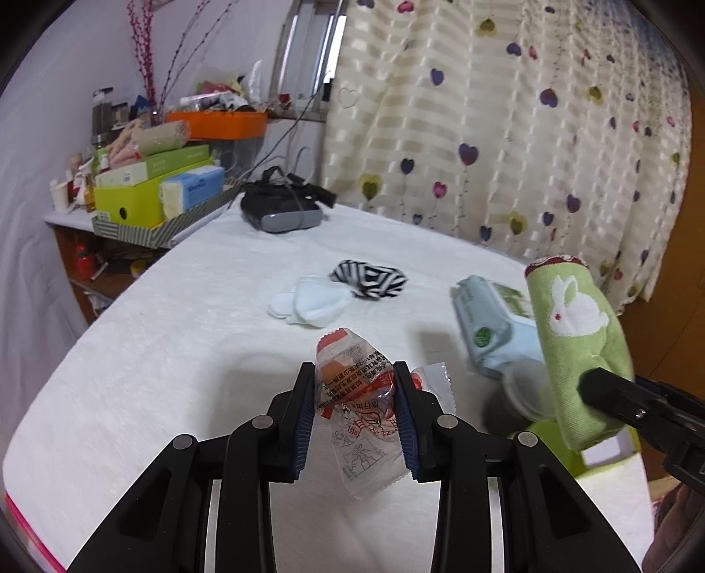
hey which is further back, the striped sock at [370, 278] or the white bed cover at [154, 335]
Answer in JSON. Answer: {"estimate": "striped sock"}
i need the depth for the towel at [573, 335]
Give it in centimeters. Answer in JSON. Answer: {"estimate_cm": 10.5}
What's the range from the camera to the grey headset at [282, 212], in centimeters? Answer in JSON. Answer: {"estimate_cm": 41.7}
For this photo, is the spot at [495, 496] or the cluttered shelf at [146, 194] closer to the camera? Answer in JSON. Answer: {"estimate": "spot at [495, 496]"}
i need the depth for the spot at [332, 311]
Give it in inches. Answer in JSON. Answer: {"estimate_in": 10.5}
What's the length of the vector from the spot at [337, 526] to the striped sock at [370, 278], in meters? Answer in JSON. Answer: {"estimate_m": 0.269}
